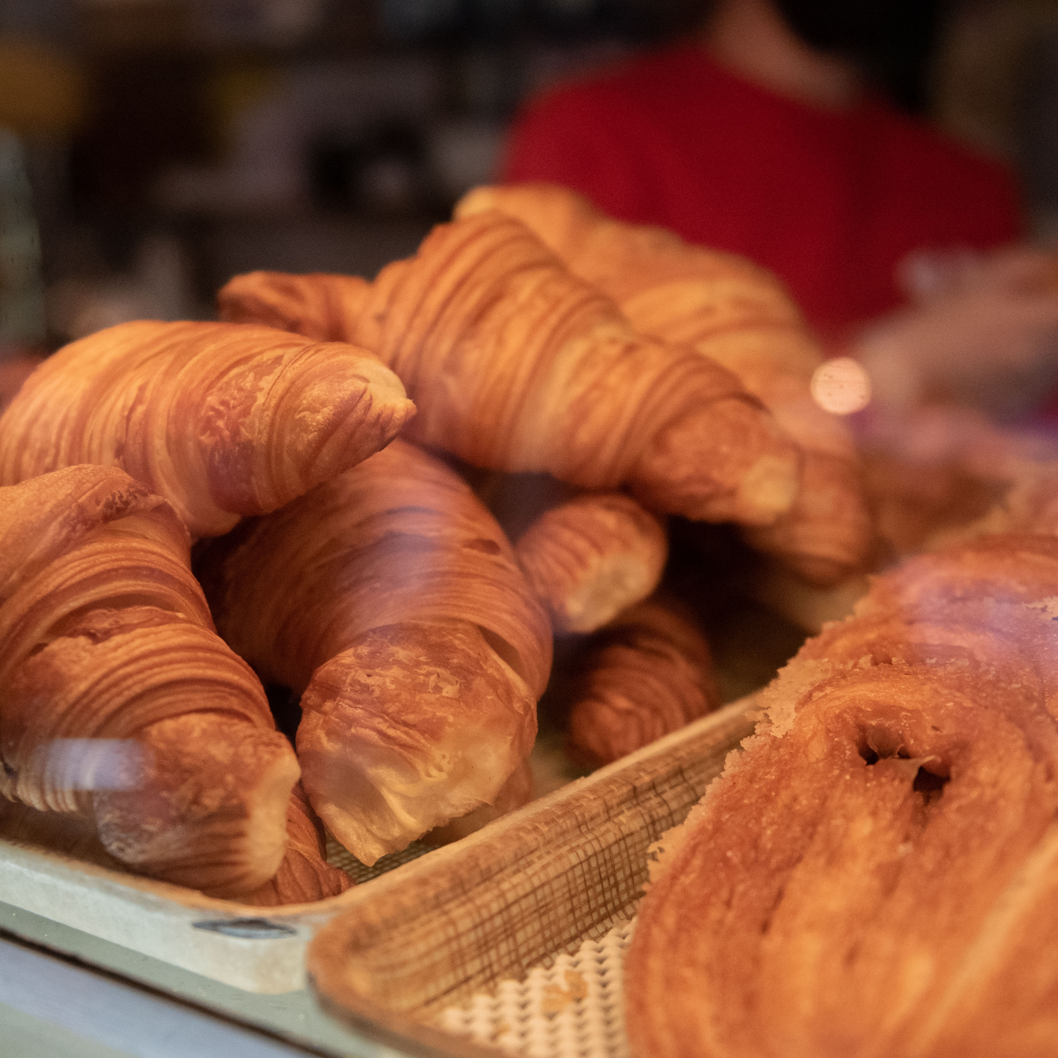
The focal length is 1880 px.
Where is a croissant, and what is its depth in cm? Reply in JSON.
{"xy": [560, 378], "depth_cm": 55.8}
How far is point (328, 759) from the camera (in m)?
0.457
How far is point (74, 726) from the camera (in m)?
0.429
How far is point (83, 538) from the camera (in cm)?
44.9
